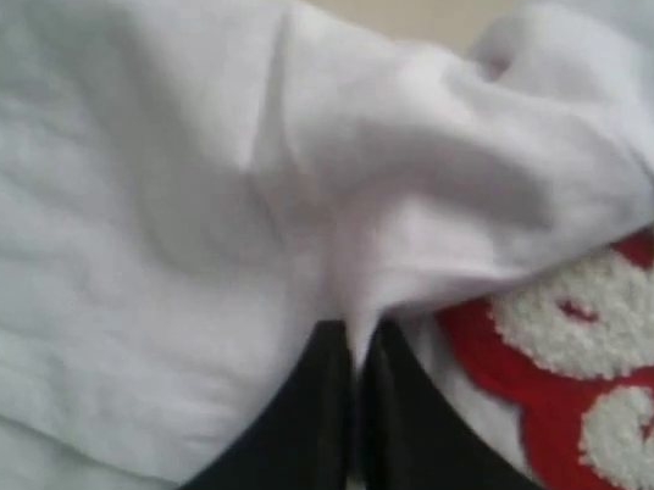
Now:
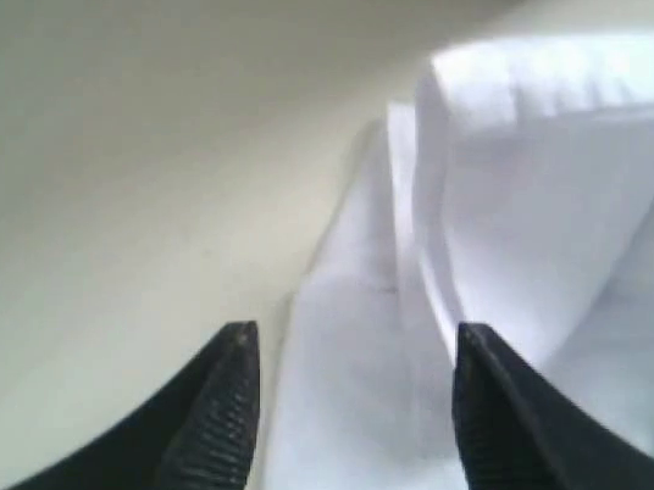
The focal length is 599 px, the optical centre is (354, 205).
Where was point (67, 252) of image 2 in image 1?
out of view
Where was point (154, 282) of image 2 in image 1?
out of view
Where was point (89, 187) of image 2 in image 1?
out of view
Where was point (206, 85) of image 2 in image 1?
out of view
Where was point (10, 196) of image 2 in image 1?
out of view
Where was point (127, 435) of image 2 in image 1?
on the gripper
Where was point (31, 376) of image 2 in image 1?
out of view
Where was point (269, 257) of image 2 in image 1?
out of view
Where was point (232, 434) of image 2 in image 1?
on the gripper
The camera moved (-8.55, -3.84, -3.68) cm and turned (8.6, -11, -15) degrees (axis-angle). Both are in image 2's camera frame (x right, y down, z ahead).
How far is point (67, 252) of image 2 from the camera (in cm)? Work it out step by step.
Same point in image 1: out of view, so can't triangulate
Depth ~ 29.0 cm
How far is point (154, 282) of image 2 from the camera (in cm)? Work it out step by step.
Same point in image 1: out of view, so can't triangulate
Depth ~ 26.7 cm
